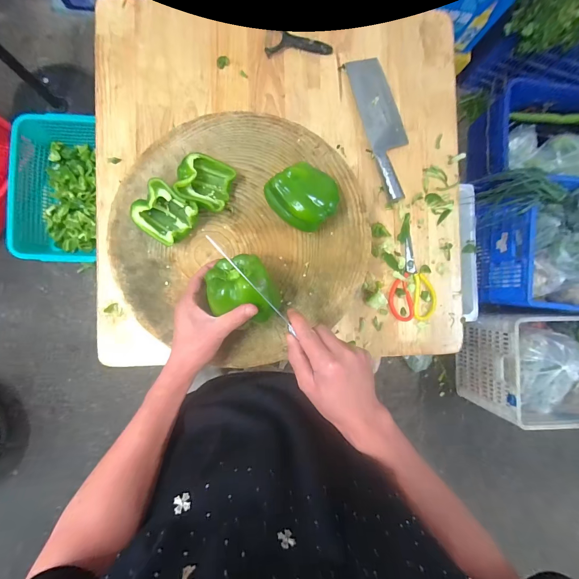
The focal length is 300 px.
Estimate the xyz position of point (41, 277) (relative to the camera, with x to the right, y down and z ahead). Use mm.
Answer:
(-1070, -51, 1287)

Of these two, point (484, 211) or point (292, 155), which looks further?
point (484, 211)

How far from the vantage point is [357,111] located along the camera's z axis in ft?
2.14

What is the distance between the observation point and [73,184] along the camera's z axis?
0.86m

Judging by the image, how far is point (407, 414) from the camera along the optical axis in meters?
1.36

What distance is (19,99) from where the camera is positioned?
1.22 metres

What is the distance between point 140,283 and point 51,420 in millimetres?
1324

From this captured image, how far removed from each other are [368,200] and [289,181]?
295mm

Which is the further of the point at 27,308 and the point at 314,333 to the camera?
the point at 27,308

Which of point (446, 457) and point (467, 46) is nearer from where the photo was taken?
point (467, 46)

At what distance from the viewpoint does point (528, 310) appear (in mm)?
1280

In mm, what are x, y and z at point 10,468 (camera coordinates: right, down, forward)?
(-1182, 761, 1267)

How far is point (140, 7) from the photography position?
24.63 inches

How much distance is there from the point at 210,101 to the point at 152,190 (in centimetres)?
32.8

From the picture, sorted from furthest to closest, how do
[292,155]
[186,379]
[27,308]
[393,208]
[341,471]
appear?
[27,308], [393,208], [292,155], [186,379], [341,471]

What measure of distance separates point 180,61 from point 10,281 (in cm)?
125.9

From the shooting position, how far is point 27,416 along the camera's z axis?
128.9 centimetres

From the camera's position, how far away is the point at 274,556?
229 mm

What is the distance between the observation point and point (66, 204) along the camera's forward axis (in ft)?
2.82

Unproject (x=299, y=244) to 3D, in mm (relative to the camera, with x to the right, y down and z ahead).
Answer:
(18, -76, 500)

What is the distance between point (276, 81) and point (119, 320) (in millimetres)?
605

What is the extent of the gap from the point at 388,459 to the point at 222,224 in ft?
1.31

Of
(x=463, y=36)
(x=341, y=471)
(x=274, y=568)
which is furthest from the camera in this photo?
(x=463, y=36)
